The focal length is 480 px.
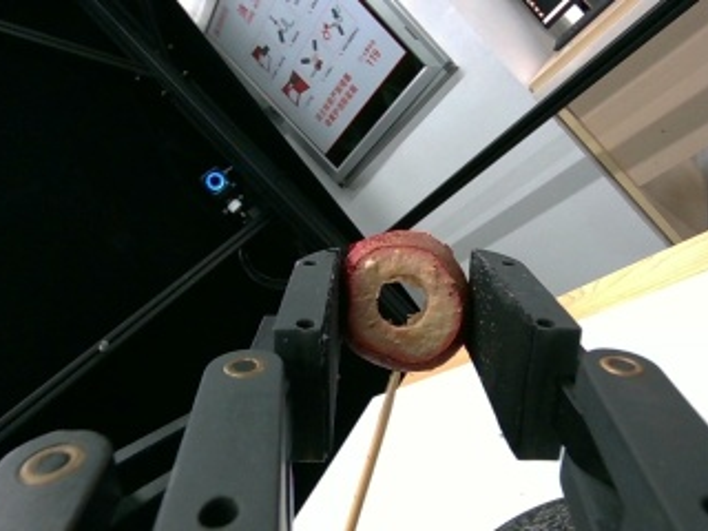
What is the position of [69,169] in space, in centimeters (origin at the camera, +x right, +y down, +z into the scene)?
(-80.6, -27.4, 138.1)

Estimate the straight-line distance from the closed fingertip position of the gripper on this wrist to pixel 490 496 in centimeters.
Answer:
27.5

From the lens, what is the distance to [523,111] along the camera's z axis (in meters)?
1.409

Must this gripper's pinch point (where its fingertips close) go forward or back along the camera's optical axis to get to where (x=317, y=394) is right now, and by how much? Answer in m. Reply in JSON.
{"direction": "back", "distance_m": 0.037}

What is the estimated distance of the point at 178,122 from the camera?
1.650 metres

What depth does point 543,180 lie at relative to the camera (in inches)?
59.69

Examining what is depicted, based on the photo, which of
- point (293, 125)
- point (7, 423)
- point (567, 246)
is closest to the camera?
point (7, 423)

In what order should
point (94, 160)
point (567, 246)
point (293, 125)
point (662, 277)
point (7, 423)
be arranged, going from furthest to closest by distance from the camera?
point (293, 125)
point (567, 246)
point (94, 160)
point (7, 423)
point (662, 277)

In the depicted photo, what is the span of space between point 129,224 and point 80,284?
227 mm

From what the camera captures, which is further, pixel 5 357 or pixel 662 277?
pixel 5 357

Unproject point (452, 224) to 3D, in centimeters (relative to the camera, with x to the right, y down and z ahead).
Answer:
(36.8, -15.2, 177.8)

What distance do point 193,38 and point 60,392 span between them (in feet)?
4.019

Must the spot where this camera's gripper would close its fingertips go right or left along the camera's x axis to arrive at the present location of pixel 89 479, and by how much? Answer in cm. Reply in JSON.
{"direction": "left", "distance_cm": 4.1}

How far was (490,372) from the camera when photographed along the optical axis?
0.091m

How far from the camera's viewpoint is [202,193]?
5.296 ft

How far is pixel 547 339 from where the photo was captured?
72 millimetres

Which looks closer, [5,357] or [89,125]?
[5,357]

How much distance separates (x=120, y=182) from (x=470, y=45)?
111.8 centimetres

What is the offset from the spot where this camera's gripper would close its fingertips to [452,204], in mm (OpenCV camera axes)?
(347, -228, 1625)

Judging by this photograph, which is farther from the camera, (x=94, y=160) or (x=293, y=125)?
(x=293, y=125)

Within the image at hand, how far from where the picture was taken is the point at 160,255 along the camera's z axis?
1.448 m

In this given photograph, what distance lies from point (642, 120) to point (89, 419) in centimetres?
166.1

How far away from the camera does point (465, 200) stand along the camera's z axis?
1699mm

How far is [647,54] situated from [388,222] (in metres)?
0.983

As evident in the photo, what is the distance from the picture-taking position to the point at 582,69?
98.0 cm

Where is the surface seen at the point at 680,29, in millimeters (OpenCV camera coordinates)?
(824, -595, 1176)

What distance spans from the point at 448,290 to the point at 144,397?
1.358 m
